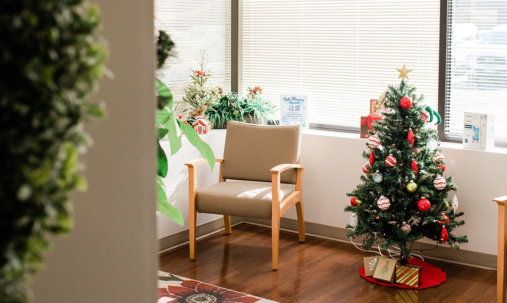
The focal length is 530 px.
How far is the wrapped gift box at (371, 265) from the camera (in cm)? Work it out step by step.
Endpoints: (371, 256), (371, 276)
Actual size ≈ 14.2 cm
Size in pixels = 276 - 256 = 20 px
Distance = focal length × actual size / size in pixels = 530 × 14.2 / 20 = 376.3 cm
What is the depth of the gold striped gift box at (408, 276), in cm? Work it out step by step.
Endpoints: (394, 276), (420, 276)
Actual size ≈ 17.3 cm
Size in pixels = 420 - 394 = 26 px
Distance = focal length × actual size / size in pixels = 530 × 17.3 / 26 = 352.7 cm
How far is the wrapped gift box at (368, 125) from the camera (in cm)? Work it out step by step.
Endpoints: (367, 115), (367, 137)
Actual size ≈ 18.5 cm
Size in pixels = 137 - 115 = 22 px
Distance = focal length × actual size / size in pixels = 530 × 18.5 / 22 = 445.7 cm
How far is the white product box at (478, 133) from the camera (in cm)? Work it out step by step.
Endpoints: (477, 112), (477, 150)
Actual size ≈ 26.9 cm
Size in pixels = 150 - 112 = 38 px
Distance = focal length × actual size / size in pixels = 530 × 26.9 / 38 = 375.2 cm
